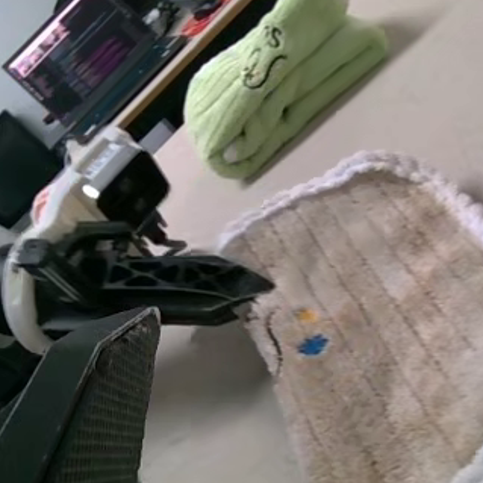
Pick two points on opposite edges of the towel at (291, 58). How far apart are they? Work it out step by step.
Real size ≈ 14.7 cm
Edges: (197, 149), (347, 5)
Apparent size = √((347 − 197)² + (149 − 5)²) = 208 px
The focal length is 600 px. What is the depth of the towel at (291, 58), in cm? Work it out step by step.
Depth = focal length × real size / apparent size = 600 × 14.7 / 208 = 42.4 cm
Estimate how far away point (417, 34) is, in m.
0.395
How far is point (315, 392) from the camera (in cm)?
23.0
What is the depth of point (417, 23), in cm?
40.6
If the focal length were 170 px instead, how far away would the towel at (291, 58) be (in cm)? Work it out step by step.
Depth = focal length × real size / apparent size = 170 × 14.7 / 208 = 12.0 cm
